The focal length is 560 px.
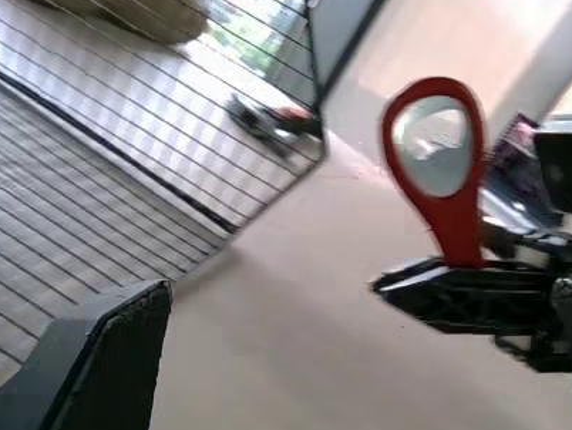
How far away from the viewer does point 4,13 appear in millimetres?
432

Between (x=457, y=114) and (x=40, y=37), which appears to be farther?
(x=40, y=37)

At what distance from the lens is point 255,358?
227mm

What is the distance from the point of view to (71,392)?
0.212ft

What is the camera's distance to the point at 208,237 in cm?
29.8

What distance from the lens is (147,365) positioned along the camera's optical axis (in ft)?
0.285

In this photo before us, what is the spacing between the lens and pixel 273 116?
1.846 feet

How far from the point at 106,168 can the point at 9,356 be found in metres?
0.155

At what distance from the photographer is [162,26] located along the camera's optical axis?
60.2 cm

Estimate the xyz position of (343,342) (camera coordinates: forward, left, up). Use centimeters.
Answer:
(27.1, -2.8, -6.2)

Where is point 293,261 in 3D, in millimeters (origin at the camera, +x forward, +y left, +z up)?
(323, -5, -27)

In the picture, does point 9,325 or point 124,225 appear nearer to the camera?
point 9,325

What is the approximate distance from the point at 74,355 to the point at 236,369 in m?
0.152

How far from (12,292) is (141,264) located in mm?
63

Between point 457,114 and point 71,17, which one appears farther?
point 71,17

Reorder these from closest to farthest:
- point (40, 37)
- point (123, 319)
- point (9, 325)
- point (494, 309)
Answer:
point (123, 319) → point (9, 325) → point (494, 309) → point (40, 37)

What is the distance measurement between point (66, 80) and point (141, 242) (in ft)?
0.578

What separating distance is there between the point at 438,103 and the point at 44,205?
169 mm

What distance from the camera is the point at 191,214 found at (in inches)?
12.23

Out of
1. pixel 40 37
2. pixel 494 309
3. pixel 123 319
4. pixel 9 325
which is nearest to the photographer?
pixel 123 319

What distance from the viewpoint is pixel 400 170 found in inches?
9.37

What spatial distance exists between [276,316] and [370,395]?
0.056m

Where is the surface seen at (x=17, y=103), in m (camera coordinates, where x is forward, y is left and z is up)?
(0.314, 0.144, 0.060)
